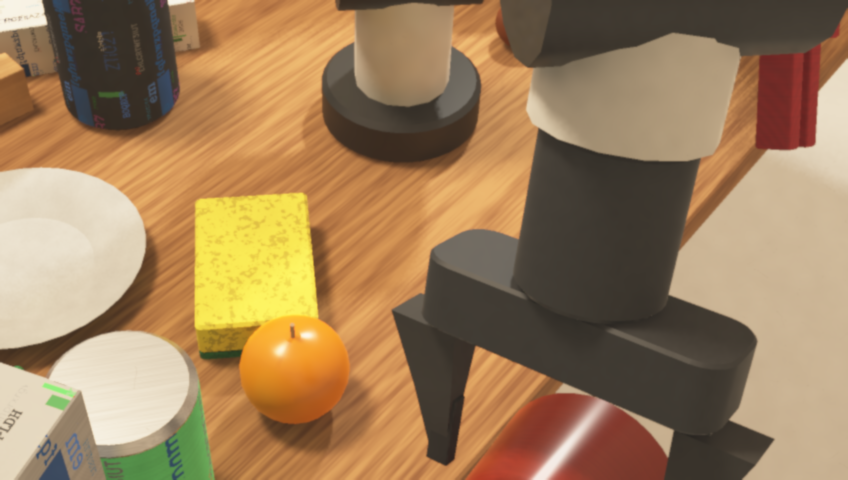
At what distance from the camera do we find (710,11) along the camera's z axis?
0.35 metres

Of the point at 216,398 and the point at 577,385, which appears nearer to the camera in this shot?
the point at 577,385

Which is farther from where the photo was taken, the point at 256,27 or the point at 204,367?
the point at 256,27

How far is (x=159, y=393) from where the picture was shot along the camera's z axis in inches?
21.52

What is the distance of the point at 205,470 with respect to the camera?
58.7 centimetres

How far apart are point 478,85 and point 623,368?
0.46 meters

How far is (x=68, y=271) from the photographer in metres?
0.74

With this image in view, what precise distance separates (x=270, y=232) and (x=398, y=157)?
0.13 meters

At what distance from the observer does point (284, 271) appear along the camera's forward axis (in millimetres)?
711

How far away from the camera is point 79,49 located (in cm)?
78.5

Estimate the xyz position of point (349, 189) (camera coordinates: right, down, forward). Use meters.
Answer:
(-0.052, -0.035, 0.808)

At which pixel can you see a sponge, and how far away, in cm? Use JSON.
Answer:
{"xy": [250, 268], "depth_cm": 71.1}

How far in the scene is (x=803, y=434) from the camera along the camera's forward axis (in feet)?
5.37

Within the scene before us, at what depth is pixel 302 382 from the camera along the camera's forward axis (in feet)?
2.08

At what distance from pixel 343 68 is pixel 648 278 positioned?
0.48 m

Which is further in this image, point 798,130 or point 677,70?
point 798,130

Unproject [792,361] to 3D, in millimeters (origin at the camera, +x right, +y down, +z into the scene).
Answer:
(545, 180, 1728)

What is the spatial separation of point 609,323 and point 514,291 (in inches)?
1.48
